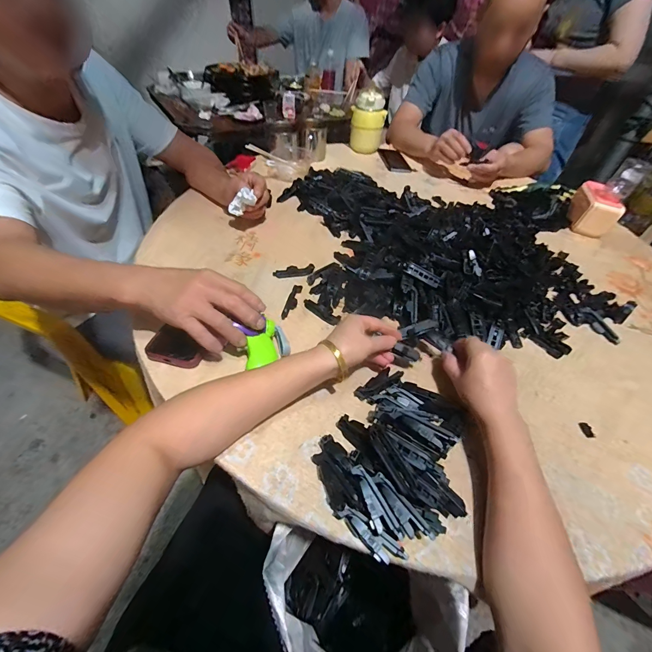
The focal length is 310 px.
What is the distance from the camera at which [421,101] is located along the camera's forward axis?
40.32 inches

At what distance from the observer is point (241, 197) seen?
578 millimetres

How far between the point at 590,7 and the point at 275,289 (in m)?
1.340

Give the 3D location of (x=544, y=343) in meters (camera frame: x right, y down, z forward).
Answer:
(0.343, 0.028, 0.486)

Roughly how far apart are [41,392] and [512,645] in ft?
4.764

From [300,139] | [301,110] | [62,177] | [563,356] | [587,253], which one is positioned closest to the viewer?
[563,356]

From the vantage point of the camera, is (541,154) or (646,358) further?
(541,154)

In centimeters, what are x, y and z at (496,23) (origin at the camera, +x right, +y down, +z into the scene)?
(44.4, -78.6, 80.5)

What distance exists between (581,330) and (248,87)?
1.611m

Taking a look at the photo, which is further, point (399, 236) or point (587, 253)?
point (587, 253)

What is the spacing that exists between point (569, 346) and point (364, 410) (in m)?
0.348

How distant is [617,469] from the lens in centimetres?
36.8

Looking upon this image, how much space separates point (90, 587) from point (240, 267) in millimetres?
453

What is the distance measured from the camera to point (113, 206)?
702 mm

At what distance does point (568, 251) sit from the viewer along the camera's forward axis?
66.4 cm

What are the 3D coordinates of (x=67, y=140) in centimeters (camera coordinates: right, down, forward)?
(-50.6, -36.3, 60.5)

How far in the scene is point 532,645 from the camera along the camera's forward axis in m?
0.244

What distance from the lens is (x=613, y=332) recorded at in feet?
1.630

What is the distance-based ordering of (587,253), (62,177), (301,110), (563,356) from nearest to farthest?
(563,356)
(62,177)
(587,253)
(301,110)

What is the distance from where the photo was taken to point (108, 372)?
2.617 feet

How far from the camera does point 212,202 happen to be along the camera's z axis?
2.422 feet

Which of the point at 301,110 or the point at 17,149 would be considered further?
the point at 301,110

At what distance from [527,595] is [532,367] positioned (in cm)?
29.3
